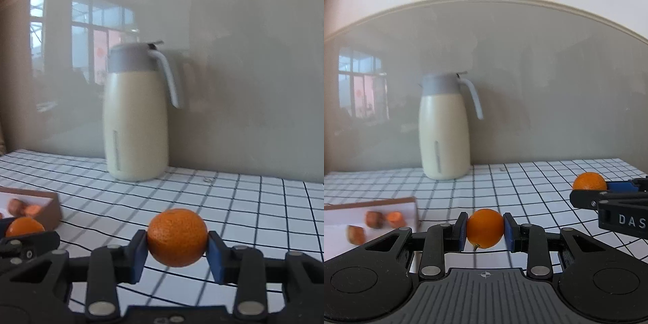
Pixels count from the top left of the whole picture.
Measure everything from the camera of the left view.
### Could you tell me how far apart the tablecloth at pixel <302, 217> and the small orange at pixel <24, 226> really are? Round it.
38 centimetres.

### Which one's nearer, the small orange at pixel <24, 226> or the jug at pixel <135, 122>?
The small orange.

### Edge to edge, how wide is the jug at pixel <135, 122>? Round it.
13 centimetres.

